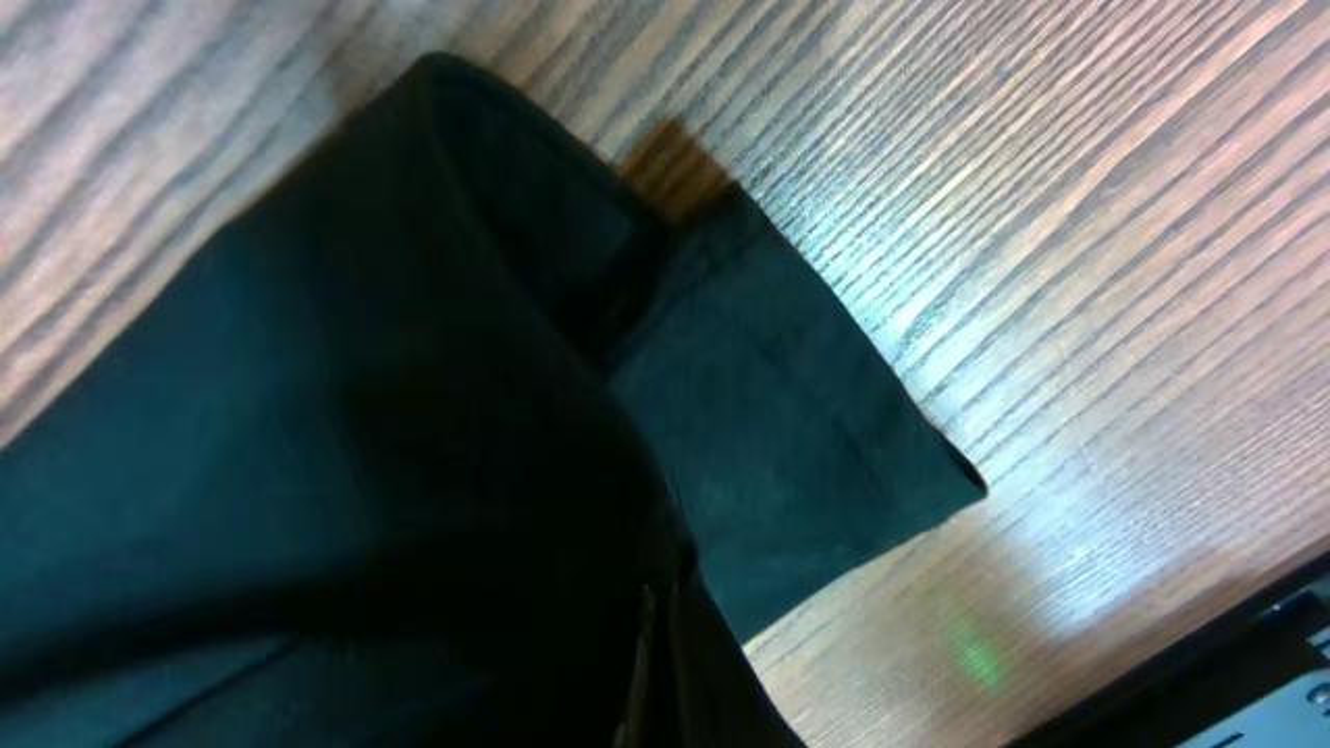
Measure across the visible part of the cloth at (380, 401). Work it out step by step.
Real size ≈ 17.9 cm
Opposite edges: (59, 401), (907, 401)
Apparent size = 907 − 59 = 848 px
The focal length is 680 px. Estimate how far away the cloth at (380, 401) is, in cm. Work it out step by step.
Depth = focal length × real size / apparent size = 680 × 17.9 / 848 = 14.4 cm
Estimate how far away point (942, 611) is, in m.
0.216
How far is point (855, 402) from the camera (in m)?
0.160
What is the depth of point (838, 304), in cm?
14.8
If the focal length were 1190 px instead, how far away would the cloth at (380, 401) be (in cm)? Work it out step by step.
Depth = focal length × real size / apparent size = 1190 × 17.9 / 848 = 25.1 cm
